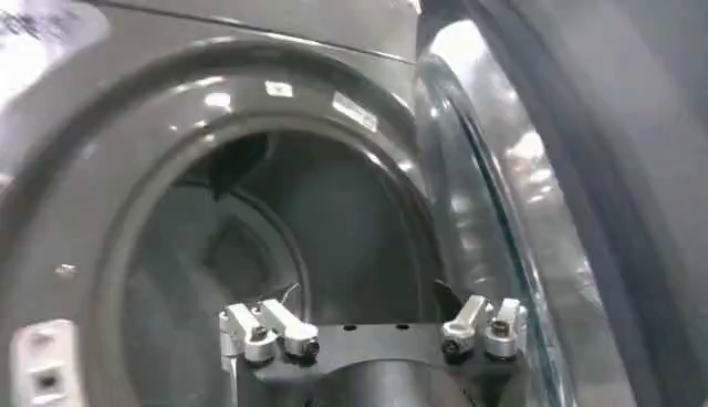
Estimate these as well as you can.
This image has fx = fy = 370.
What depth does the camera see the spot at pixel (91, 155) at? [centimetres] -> about 29.7 cm
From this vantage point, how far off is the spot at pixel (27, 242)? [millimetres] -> about 261 mm
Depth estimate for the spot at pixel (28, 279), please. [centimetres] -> about 25.6 cm
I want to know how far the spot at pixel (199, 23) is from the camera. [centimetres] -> about 38.5 cm
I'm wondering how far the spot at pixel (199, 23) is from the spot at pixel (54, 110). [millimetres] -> about 173 mm
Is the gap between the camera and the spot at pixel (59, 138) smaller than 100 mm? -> no
